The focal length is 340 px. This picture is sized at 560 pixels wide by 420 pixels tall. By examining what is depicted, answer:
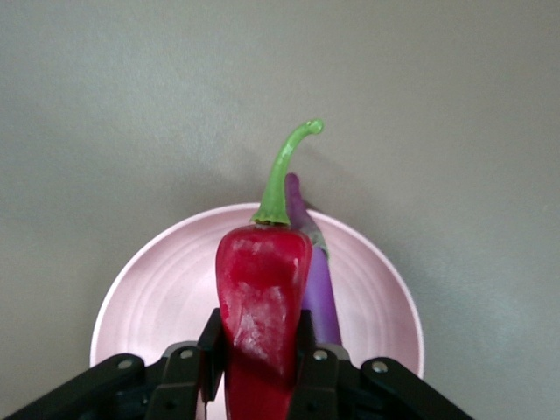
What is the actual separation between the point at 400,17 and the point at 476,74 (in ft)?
0.20

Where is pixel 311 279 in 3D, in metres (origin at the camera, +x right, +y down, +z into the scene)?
(0.014, 0.033, 0.172)

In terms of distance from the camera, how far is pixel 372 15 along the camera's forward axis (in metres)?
0.21

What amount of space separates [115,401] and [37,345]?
16.6 centimetres

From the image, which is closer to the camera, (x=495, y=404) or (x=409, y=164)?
(x=409, y=164)

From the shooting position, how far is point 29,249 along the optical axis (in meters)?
0.21

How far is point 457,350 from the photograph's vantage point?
238 millimetres

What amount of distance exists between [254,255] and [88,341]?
0.17 metres

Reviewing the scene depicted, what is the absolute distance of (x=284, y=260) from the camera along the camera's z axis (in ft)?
0.42

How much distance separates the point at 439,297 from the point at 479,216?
0.06 m

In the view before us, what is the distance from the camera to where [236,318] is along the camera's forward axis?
0.13m

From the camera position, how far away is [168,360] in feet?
0.38

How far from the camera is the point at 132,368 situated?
0.352ft

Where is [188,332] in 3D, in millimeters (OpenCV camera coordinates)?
(-61, 76, 217)

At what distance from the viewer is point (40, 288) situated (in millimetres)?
218

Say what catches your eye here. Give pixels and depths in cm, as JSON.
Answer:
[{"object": "red chili pepper", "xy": [261, 302], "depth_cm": 12.8}]
